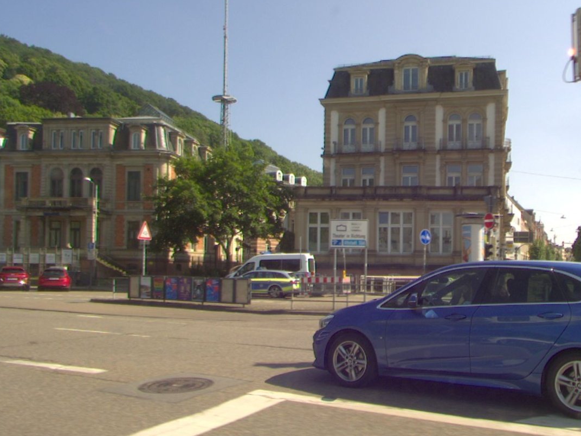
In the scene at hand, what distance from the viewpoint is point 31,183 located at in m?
51.8

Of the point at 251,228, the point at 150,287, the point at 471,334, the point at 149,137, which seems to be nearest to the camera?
the point at 471,334

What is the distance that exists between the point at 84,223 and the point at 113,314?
112 ft

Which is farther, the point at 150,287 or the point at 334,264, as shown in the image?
the point at 334,264

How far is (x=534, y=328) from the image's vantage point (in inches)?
199

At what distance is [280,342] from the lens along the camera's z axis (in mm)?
11068

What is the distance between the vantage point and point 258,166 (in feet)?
143

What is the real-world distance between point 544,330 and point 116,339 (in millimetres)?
8597

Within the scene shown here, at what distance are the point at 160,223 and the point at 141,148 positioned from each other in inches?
497

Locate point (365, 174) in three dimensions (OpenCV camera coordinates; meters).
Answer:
(7.38, -4.13, 52.01)

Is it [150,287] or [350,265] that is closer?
[150,287]

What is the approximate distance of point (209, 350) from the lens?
9694 millimetres

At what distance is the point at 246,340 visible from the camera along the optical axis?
11.4 meters

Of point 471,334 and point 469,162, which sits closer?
point 471,334

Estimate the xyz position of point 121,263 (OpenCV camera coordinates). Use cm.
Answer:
(-1416, 383, 4887)

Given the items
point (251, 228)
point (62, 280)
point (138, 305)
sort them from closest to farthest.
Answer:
1. point (138, 305)
2. point (62, 280)
3. point (251, 228)

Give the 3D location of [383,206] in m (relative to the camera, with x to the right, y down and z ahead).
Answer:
(6.69, -0.77, 37.49)

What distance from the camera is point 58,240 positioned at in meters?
50.6

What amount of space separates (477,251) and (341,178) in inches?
861

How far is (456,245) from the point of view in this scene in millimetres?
36243

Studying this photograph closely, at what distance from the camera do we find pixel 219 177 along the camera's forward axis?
40594 mm

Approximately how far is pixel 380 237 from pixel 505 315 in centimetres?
3905

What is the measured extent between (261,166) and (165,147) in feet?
39.5
